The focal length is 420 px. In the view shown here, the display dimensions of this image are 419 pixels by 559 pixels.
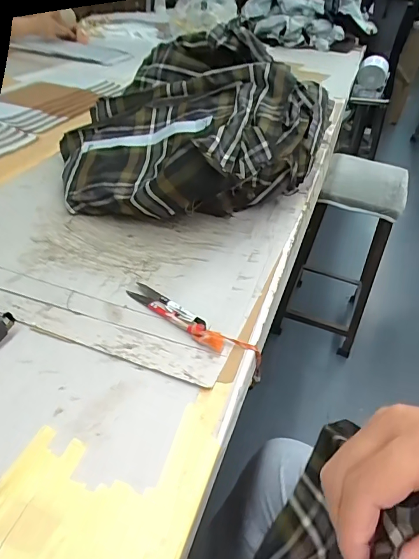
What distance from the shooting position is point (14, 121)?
0.817m

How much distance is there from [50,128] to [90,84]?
385mm

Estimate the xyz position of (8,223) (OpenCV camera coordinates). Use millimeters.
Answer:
(-273, -77, 566)

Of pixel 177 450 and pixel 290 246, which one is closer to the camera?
pixel 177 450

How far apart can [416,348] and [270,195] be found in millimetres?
1714

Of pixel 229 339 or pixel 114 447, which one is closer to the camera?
pixel 114 447

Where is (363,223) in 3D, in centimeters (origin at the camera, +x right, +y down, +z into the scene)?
(49.6, -17.9, 133.5)

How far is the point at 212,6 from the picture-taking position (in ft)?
4.242

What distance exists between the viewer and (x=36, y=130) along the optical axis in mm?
809

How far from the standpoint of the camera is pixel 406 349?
6.468 feet

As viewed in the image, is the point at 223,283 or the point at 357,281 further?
the point at 357,281

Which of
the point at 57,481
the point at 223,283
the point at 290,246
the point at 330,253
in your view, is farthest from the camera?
the point at 330,253

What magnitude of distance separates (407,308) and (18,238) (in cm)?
177.7

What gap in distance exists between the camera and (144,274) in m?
0.485

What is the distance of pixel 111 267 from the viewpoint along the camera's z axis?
493 millimetres

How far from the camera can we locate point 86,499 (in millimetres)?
283

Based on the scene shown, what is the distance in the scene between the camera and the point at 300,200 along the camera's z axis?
646mm

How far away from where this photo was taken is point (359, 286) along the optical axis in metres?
1.549

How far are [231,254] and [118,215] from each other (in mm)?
169

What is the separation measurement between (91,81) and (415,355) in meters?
1.803

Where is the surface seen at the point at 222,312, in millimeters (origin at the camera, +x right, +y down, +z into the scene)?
(14, 34, 433)

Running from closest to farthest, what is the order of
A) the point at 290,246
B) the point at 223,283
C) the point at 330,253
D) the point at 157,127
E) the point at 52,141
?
the point at 223,283 < the point at 290,246 < the point at 157,127 < the point at 52,141 < the point at 330,253

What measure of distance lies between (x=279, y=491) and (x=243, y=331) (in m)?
0.278
